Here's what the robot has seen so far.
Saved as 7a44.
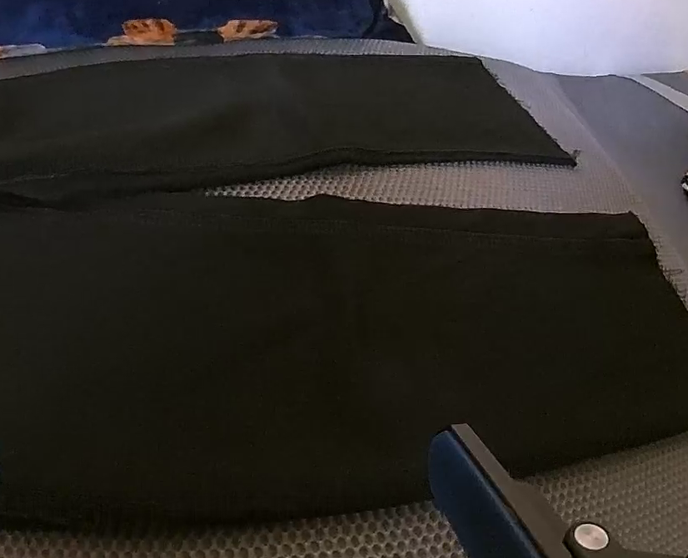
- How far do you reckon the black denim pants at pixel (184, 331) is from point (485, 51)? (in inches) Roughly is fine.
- 23 inches
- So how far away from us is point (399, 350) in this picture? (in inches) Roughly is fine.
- 11 inches
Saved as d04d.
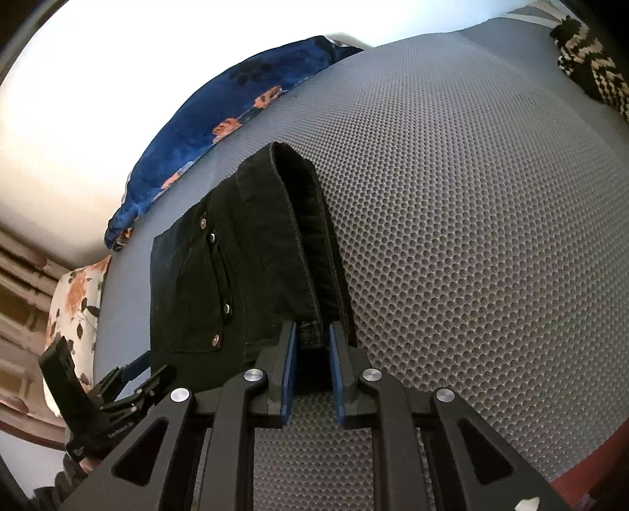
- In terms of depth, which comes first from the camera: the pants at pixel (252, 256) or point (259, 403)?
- point (259, 403)
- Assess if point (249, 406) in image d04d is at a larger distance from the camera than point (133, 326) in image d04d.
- no
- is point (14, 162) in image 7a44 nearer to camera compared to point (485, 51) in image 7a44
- yes
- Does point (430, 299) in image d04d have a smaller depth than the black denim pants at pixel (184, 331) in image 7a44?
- yes
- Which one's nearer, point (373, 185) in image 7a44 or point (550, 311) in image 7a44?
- point (550, 311) in image 7a44
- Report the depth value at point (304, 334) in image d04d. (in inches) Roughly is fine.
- 5 inches
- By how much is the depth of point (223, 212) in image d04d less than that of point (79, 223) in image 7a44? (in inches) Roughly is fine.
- 3 inches
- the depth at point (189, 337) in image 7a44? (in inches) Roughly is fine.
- 10 inches
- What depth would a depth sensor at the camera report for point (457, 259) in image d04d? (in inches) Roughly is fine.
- 5 inches
